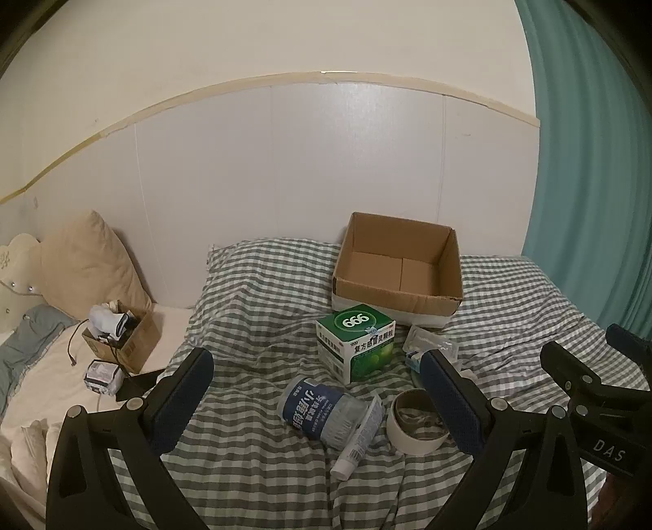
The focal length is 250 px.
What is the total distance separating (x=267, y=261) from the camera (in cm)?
50.5

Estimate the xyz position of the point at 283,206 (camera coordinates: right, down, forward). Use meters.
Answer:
(-0.080, -0.171, 0.568)

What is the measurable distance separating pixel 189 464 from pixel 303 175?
0.556 meters

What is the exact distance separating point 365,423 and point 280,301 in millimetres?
283

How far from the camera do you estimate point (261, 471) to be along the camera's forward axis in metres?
0.182

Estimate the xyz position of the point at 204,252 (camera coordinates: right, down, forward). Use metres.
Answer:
(-0.309, -0.072, 0.638)

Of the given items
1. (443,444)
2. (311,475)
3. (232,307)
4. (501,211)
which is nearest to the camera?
(311,475)

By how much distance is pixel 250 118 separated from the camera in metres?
0.465

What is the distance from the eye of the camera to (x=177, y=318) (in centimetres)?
68.0

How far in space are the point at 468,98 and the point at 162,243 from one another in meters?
0.902

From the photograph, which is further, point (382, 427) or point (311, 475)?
point (382, 427)

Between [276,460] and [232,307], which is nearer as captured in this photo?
[276,460]

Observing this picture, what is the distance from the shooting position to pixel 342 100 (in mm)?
438

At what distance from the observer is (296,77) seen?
0.413 metres

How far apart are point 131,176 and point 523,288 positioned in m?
1.064

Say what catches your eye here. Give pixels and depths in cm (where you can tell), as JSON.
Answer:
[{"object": "beige pillow", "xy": [87, 261]}, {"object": "white tube", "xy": [358, 438], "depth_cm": 21.6}, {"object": "clear blister pack", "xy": [430, 347]}, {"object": "green medicine box", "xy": [355, 341], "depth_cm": 30.7}, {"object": "tape roll", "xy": [415, 422], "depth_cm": 24.8}]

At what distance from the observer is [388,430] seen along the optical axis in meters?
0.237

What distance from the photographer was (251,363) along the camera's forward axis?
0.361 metres
